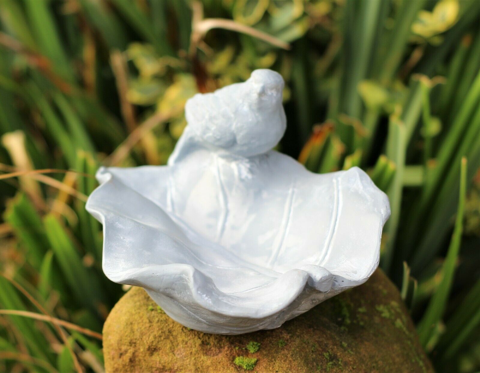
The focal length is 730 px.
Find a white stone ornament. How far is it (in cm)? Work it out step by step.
Pixel: (238, 218)
Edges: (87, 209), (382, 225)
Apparent size = √((382 - 87)² + (225 - 209)²) = 295 px
Real size ≈ 16.2 cm
Distance = focal length × real size / apparent size = 730 × 16.2 / 295 = 40.1 cm
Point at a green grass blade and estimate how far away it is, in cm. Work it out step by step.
Pixel: (447, 270)
Edges: (426, 345), (466, 159)
Apparent size = √((466 - 426)² + (345 - 159)²) = 190 px
Real size ≈ 12.2 cm
Distance = focal length × real size / apparent size = 730 × 12.2 / 190 = 46.9 cm
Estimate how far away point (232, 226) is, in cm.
41.0
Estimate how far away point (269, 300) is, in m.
0.344
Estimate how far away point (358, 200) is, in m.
0.394
